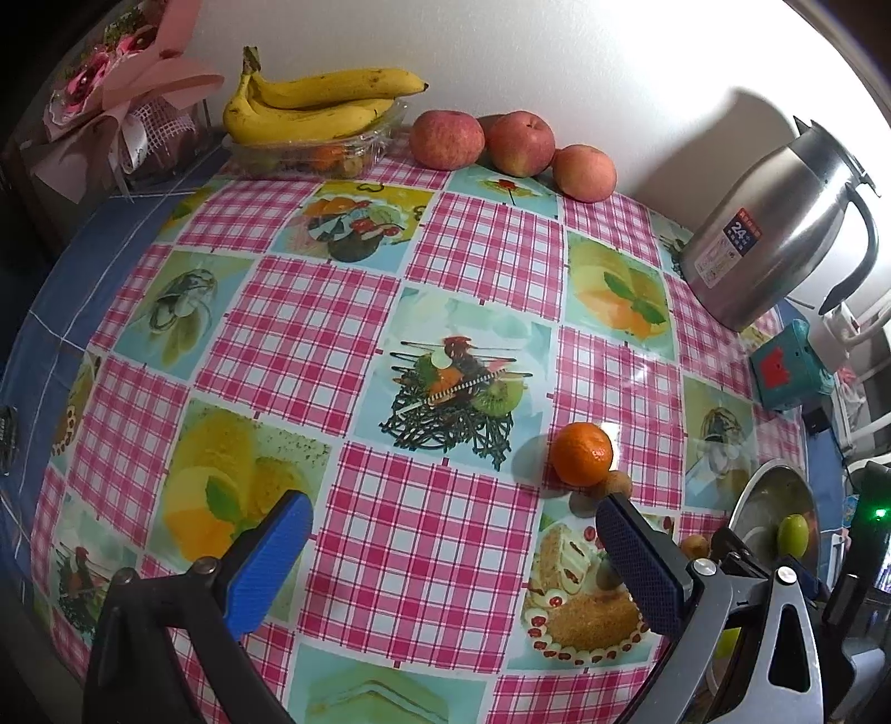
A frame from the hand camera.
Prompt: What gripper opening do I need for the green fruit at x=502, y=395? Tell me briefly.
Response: roughly 2.2 cm

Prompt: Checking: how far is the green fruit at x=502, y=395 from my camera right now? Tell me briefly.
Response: Its depth is about 22.0 cm.

